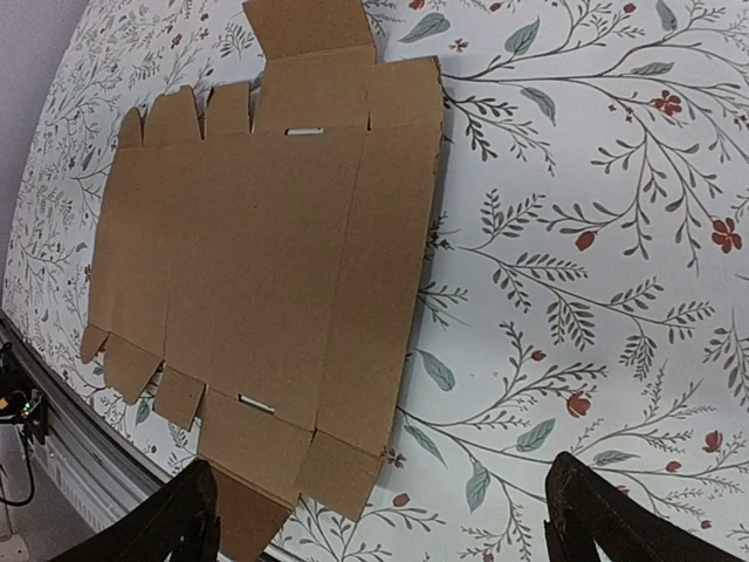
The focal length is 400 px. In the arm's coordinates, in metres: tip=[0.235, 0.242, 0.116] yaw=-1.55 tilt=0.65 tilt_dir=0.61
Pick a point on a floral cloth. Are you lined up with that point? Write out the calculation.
Floral cloth: pixel (581, 324)
Going straight down, the gripper lands at: (463, 400)
Gap right in the picture ≈ 0.059 m
Gap up in the picture ≈ 0.036 m
Picture right, in the arm's axes = (cos(yaw), sin(yaw)) = (cos(-1.55), sin(-1.55)) = (0.021, -1.000)
Picture up, in the arm's axes = (-sin(yaw), cos(yaw)) = (1.000, 0.021)
Move = gap right × picture right + gap up × picture up = 0.059 × (0.021, -1.000) + 0.036 × (1.000, 0.021) = (0.037, -0.058) m
New position = tip + move = (0.235, 0.242) + (0.037, -0.058) = (0.272, 0.184) m
Distance to move = √(0.037² + (-0.058)²) = 0.069 m
Lined up (within 0.02 m)? 0.069 ≥ 0.02, so no
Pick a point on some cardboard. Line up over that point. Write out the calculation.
Cardboard: pixel (255, 269)
Going straight down, the gripper lands at: (463, 400)
Gap right in the picture ≈ -0.127 m
Gap up in the picture ≈ 0.075 m
Picture right, in the arm's axes = (cos(yaw), sin(yaw)) = (cos(-1.55), sin(-1.55)) = (0.021, -1.000)
Picture up, in the arm's axes = (-sin(yaw), cos(yaw)) = (1.000, 0.021)
Move = gap right × picture right + gap up × picture up = -0.127 × (0.021, -1.000) + 0.075 × (1.000, 0.021) = (0.072, 0.129) m
New position = tip + move = (0.235, 0.242) + (0.072, 0.129) = (0.307, 0.371) m
Distance to move = √(0.072² + 0.129²) = 0.148 m
Already lined up (within 0.02 m)? 0.148 ≥ 0.02, so no
